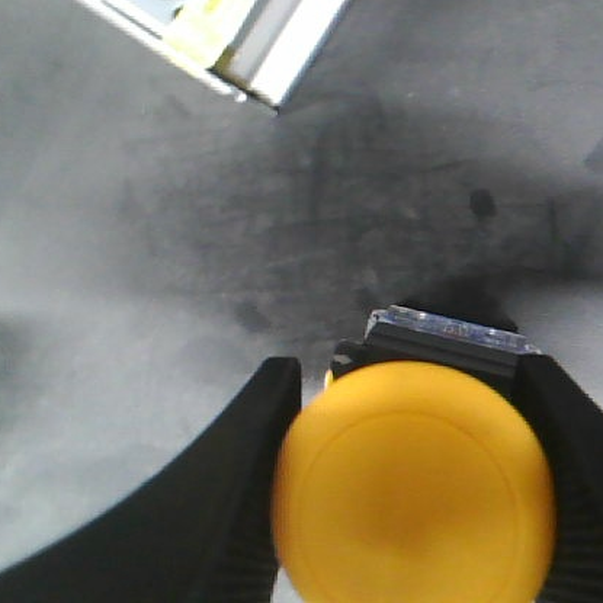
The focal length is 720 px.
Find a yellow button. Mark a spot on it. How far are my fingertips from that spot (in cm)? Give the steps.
Where the fingertips would meet: pixel (408, 411), depth ≈ 12.0 cm
Yellow button: pixel (413, 497), depth ≈ 9.1 cm
Forward = object depth - fingertip depth = 9.1 - 12.0 = -2.9 cm
Right of the fingertips ≈ 0.1 cm
Down from the fingertips ≈ 0.3 cm
Total distance = √(forward² + right² + down²) = √((-2.9)² + 0.1² + 0.3²) = 2.9 cm
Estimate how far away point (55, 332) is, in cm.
17.4
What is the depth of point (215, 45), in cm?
13.1
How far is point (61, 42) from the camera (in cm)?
17.2
